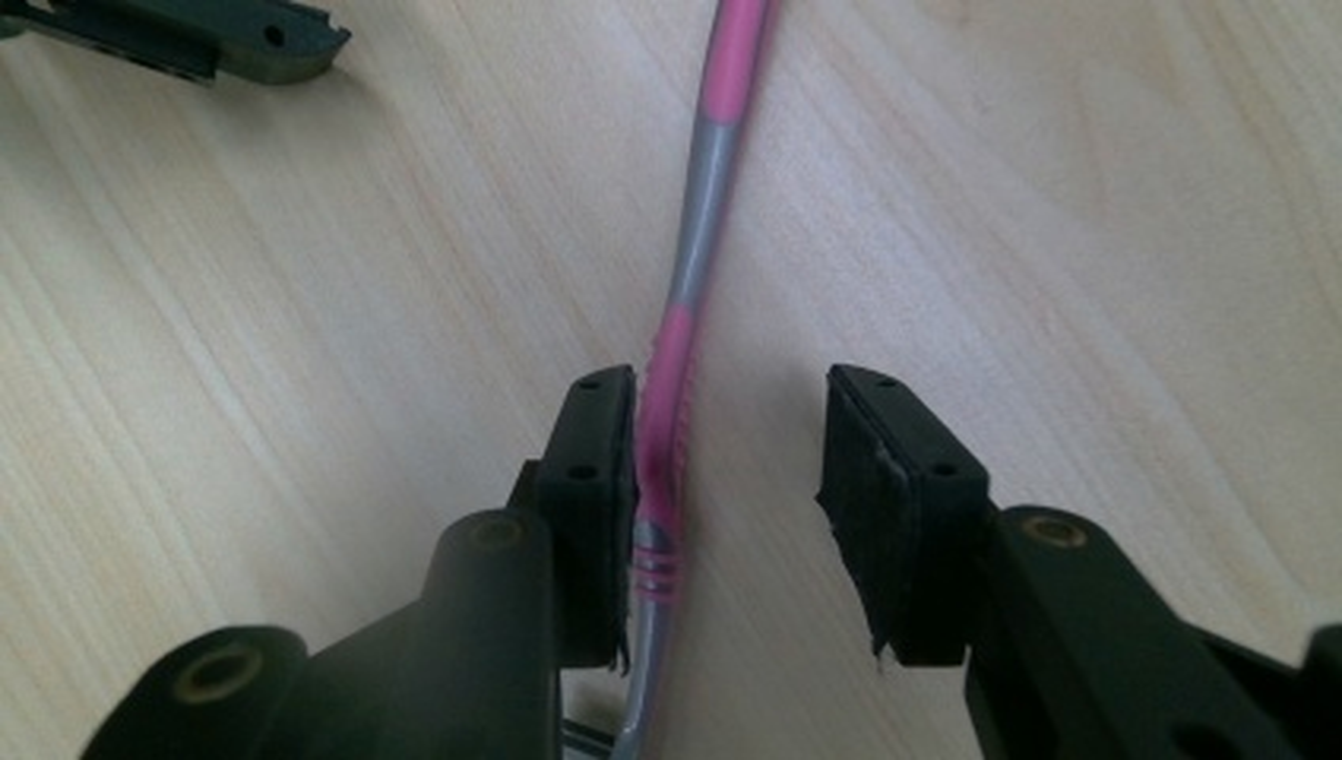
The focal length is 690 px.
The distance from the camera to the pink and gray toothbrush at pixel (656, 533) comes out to 125 millimeters.
